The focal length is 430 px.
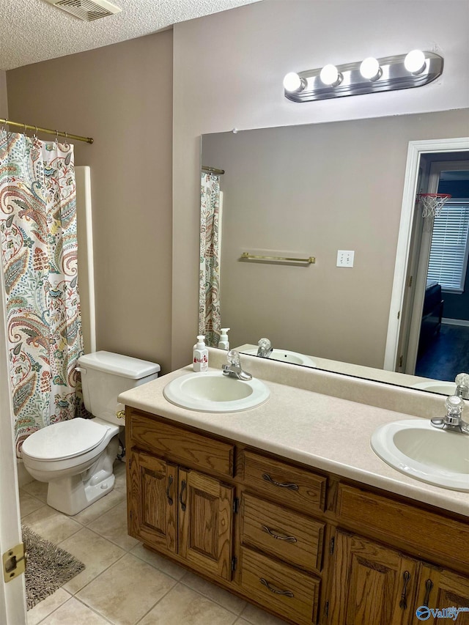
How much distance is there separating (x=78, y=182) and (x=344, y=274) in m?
1.79

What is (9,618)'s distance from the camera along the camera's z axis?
2.33ft

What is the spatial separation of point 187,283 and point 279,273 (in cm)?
56

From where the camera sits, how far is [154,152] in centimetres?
235

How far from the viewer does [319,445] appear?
1.42 m

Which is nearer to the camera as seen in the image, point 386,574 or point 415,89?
point 386,574

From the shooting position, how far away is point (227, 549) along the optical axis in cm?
165

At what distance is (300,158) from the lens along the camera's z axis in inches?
72.7

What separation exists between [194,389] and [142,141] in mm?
1399

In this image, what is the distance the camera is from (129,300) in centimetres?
262

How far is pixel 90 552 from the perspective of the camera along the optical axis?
203cm

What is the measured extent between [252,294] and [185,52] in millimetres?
1216

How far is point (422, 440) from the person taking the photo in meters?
1.53

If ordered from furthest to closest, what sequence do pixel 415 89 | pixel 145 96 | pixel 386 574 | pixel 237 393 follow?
pixel 145 96
pixel 237 393
pixel 415 89
pixel 386 574

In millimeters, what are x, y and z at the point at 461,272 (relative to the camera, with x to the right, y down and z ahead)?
(851, -148, 1613)

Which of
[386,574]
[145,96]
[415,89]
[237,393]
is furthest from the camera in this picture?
[145,96]

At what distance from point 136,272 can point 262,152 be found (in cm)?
106

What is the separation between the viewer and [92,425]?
7.94ft

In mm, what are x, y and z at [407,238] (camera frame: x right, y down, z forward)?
(669, -287, 1668)

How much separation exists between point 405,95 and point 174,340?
157 cm

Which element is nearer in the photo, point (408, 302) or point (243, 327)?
point (408, 302)

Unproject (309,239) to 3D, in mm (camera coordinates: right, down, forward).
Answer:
(327, -319, 1874)
